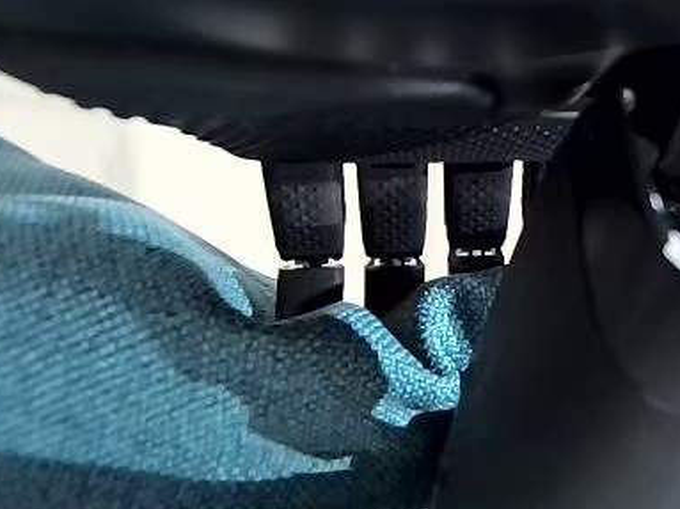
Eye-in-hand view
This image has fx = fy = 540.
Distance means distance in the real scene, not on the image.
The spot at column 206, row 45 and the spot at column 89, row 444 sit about 76 millimeters from each other.
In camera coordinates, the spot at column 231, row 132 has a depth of 94 millimeters.
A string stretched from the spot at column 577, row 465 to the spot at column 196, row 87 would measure 80 millimeters.
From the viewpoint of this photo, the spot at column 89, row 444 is 109 millimeters away.
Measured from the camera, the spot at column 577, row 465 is 82 millimeters away.
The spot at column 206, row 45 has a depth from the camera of 71 millimeters.
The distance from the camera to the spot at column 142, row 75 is 77 millimeters.
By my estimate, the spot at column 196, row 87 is 78 millimeters from the camera.
